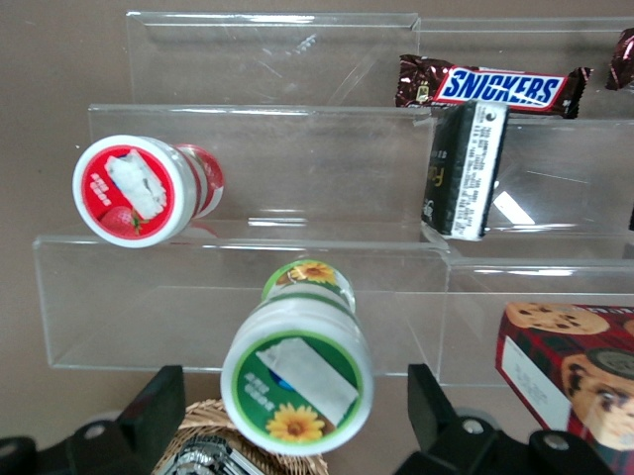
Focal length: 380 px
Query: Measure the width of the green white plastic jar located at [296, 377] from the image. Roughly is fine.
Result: 5cm
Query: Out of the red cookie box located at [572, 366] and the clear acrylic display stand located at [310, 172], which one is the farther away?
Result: the clear acrylic display stand
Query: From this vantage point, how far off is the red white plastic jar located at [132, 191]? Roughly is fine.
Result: 18cm
